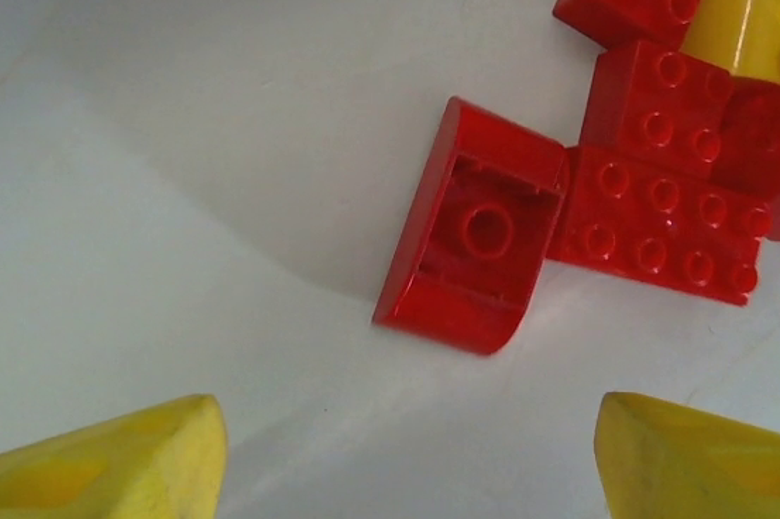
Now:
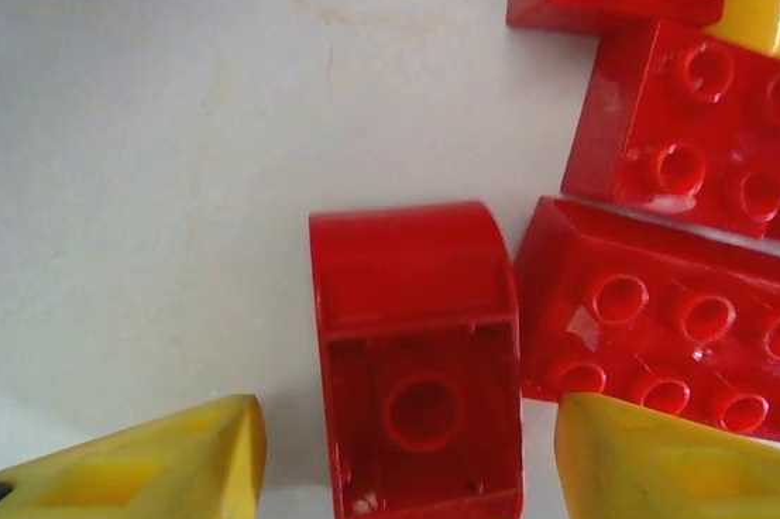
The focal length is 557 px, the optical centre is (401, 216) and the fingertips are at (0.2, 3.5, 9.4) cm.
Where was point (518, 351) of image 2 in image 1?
[556, 219]
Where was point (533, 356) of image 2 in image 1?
[564, 226]
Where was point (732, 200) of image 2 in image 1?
[688, 148]
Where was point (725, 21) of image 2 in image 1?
[684, 45]
